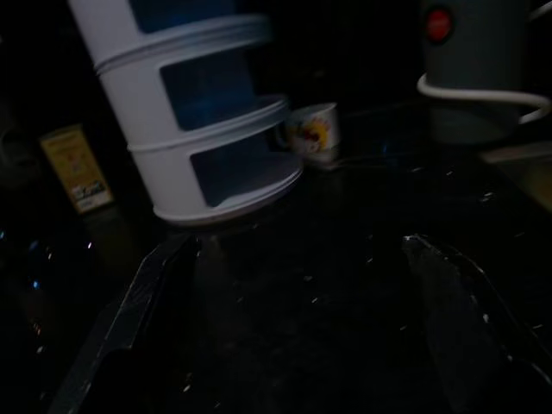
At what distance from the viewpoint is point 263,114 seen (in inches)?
17.00

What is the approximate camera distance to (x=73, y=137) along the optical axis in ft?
1.96

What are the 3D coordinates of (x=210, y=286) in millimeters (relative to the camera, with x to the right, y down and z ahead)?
(-61, 75, 323)

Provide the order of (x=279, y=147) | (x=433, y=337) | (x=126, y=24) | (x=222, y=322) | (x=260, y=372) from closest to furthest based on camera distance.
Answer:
(x=433, y=337), (x=260, y=372), (x=222, y=322), (x=126, y=24), (x=279, y=147)

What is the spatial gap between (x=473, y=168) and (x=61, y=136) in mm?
624

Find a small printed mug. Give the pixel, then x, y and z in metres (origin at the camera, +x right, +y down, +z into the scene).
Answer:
(313, 131), at (0.054, -0.110, 0.529)

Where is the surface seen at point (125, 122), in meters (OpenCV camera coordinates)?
(-0.189, -0.103, 0.438)

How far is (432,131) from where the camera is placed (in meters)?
0.52

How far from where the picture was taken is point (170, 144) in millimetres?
409

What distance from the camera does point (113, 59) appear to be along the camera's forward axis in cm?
38.8

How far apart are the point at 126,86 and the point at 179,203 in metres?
0.15

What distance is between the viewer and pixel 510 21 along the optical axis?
40.3 centimetres

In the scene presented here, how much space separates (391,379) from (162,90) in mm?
348

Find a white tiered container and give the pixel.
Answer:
(198, 111)

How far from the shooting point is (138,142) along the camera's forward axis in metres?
0.44

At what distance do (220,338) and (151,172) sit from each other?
0.27 metres

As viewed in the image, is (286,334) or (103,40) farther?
(103,40)

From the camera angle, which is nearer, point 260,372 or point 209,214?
point 260,372

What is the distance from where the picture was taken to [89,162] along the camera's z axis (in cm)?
61.8
